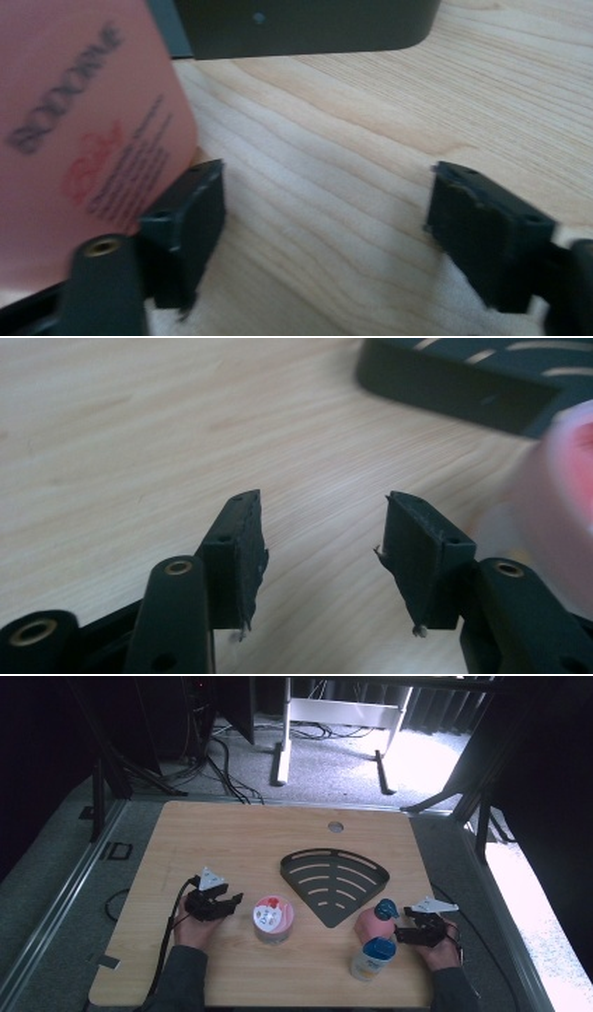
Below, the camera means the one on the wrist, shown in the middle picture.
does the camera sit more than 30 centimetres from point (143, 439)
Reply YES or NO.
NO
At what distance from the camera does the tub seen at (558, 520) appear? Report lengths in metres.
The depth is 0.076 metres.
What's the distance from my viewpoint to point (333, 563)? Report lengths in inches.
Roughly 5.8 inches from the viewpoint.
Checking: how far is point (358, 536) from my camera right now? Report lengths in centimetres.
It's about 15.6 centimetres away.
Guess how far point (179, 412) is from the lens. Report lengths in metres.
It's 0.198 metres away.
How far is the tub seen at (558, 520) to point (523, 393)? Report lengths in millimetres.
Approximately 146 millimetres.
